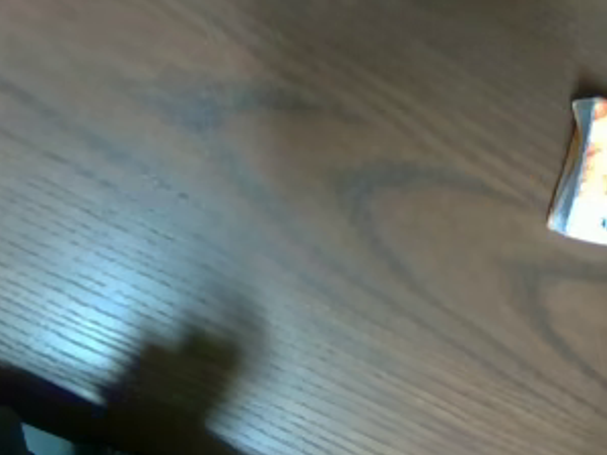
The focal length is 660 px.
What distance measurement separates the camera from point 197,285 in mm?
342

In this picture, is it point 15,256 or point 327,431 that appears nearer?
point 15,256

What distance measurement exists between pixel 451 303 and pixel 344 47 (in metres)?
0.149

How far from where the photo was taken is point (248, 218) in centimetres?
34.3

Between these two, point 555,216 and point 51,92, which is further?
point 555,216

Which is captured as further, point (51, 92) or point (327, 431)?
point (327, 431)

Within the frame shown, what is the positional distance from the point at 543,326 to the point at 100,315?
0.785ft

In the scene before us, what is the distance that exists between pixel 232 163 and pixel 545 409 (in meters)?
0.224

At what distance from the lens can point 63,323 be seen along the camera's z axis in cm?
33.7

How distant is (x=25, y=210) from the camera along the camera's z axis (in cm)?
33.0

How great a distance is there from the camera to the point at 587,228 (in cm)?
33.3

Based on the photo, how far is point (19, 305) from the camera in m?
0.334

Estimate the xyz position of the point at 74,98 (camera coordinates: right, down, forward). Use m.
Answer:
(-0.112, -0.063, 0.328)

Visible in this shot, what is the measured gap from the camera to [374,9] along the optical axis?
0.340 metres

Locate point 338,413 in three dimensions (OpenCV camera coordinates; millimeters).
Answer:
(19, 100, 357)

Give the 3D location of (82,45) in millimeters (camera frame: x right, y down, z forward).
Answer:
(-108, -89, 326)

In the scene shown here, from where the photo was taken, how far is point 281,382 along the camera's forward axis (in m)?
0.352

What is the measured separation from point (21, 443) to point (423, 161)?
11.04 inches

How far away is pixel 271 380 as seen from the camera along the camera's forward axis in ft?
1.152

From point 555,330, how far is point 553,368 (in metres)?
0.022

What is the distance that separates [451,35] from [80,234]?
21.7 cm
